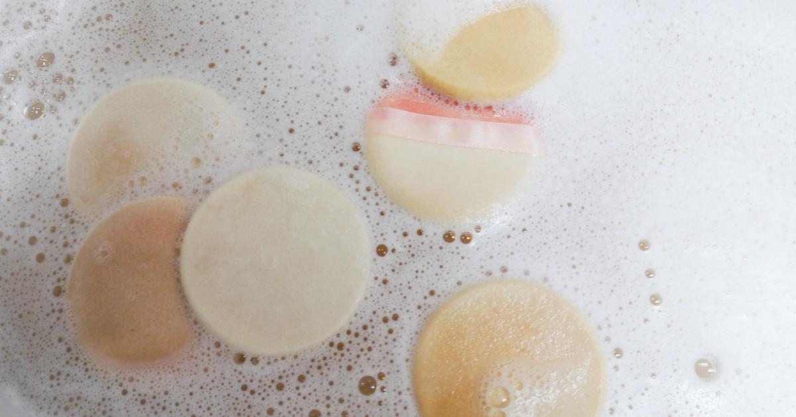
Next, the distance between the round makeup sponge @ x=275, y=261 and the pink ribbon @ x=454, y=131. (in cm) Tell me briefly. ~6.6 cm
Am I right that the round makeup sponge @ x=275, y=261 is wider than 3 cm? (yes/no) yes
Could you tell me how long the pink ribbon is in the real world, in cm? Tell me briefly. Approximately 5.4 cm.
